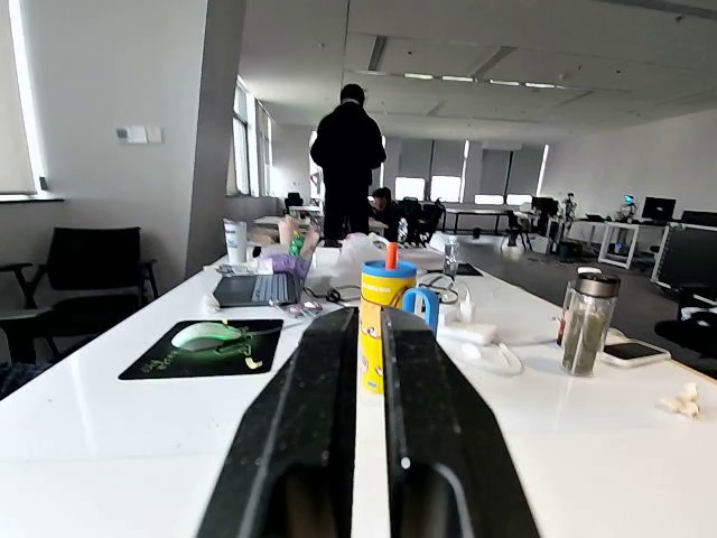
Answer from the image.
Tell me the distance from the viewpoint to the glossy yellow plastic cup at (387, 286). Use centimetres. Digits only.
47.8
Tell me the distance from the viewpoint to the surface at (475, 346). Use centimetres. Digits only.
67.7
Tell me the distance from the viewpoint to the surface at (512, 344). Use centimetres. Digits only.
73.0
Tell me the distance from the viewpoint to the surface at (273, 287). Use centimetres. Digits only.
105.1
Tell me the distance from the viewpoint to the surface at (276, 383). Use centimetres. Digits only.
6.4
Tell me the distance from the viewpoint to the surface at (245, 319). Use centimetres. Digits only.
82.0
